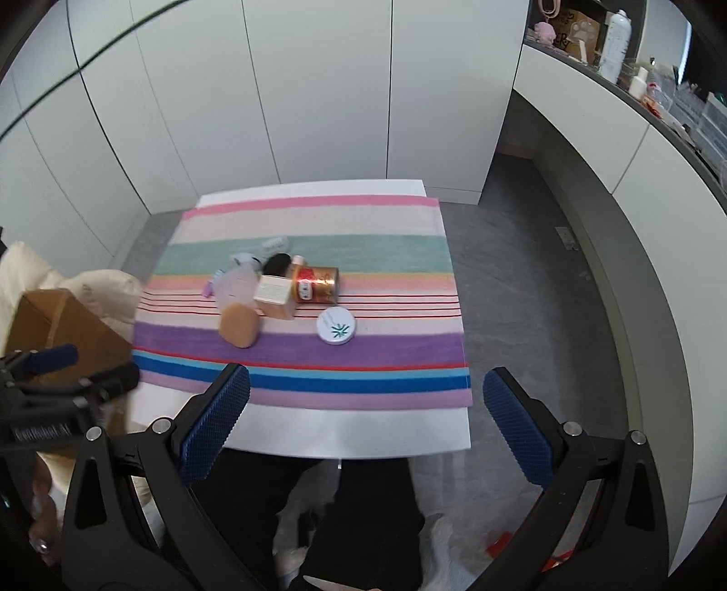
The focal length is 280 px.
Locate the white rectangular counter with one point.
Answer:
(346,437)

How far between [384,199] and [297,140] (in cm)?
64.5

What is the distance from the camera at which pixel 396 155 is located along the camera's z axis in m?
0.972

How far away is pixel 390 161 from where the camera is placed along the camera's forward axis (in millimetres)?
998

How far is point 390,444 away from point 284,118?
1.104m

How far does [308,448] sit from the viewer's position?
0.346 metres

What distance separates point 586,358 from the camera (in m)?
0.819

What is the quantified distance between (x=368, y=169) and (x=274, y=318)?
823 mm

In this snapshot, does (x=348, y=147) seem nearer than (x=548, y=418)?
No

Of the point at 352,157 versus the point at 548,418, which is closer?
the point at 548,418

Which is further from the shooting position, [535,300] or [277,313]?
[535,300]

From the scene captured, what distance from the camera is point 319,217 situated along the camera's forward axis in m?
0.572

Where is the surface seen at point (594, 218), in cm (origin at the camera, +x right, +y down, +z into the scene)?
(113.9, -37.5, 99.4)

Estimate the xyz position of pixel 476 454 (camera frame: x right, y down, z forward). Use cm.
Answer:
(34.3, 48.7, 69.9)

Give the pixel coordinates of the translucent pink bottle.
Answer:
(236, 287)

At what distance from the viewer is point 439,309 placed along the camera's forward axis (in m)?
0.455

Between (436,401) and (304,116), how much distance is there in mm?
1028

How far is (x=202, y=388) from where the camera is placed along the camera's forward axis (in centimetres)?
38.2

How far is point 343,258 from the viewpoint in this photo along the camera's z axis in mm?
516
